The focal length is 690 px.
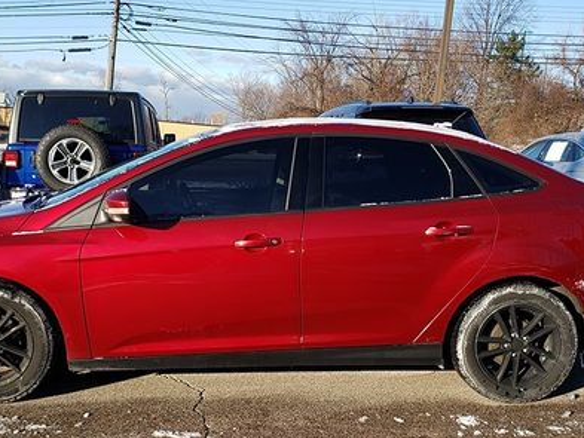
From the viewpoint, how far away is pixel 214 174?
157 inches

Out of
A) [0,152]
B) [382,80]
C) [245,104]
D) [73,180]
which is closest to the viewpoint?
[73,180]

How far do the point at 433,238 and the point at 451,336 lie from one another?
64cm

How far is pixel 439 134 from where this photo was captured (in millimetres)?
4191

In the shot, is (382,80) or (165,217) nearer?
(165,217)

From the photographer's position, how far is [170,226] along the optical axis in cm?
380

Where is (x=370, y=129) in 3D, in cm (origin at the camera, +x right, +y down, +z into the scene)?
(47, -53, 412)

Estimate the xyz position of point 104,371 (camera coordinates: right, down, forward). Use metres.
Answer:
(-1.16, 0.95, 4.24)

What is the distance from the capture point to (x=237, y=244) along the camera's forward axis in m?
3.78

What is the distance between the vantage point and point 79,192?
13.1ft

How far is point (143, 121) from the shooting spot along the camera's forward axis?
8831 mm

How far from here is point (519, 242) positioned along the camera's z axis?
3.97 metres

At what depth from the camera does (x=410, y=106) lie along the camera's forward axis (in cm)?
823

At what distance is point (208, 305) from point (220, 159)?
0.85 m

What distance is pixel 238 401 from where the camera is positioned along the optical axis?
403 cm

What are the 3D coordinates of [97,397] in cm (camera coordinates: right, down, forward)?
(-115, 105, 402)

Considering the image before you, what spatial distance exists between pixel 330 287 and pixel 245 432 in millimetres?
909

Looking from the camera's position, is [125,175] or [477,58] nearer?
[125,175]

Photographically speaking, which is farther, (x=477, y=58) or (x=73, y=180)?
(x=477, y=58)

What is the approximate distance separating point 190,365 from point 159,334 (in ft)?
0.84

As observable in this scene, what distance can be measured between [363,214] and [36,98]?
615 cm

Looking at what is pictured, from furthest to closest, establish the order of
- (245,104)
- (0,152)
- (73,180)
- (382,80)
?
(245,104), (382,80), (0,152), (73,180)

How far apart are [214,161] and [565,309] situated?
87.3 inches
